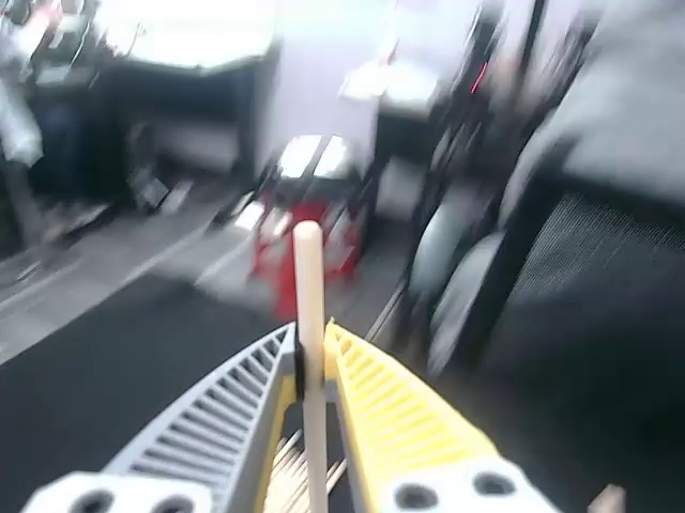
Looking at this photo, would you say point (594, 283) is nearer to the camera than point (267, 105)? Write 1 for yes and 0 for no.
=> 1
For point (26, 321) and point (661, 479), which is farther from the camera? Answer in a sentence.
=> Point (26, 321) is farther.
How far into the scene is point (683, 262), counting from the camera? Tell me briefly.
=> Looks like 44.2 cm.
Would point (629, 257) be farther from the viewpoint than point (208, 113)? Write 1 for yes and 0 for no.
=> 0
Straight-line distance, point (629, 257) to point (26, 321)? Tell me briefly.
=> Around 175.3 cm.
